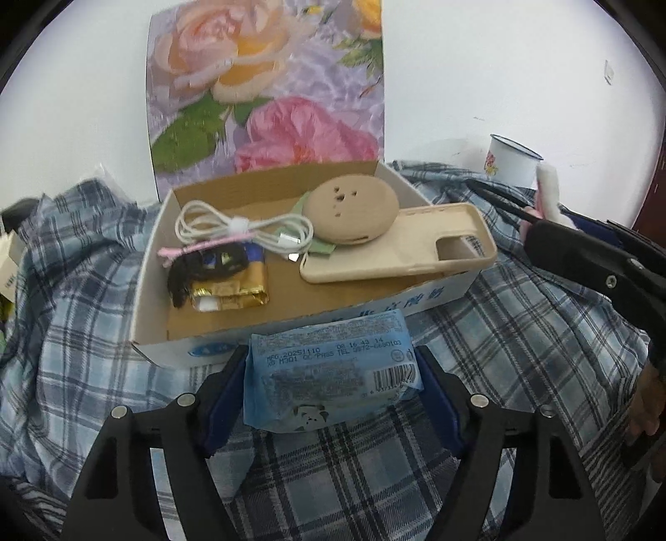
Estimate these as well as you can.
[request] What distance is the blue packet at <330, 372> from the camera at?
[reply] 9.5 cm
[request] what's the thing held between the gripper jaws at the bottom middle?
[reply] a blue plastic packet
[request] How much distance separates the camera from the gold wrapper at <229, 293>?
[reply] 16.2 cm
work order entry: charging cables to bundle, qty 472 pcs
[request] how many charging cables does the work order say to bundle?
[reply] the work order says to bundle 472 pcs.
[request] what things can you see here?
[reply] open box, white cable, phone case, blue packet, mug, cloth
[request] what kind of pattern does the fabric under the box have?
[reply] plaid
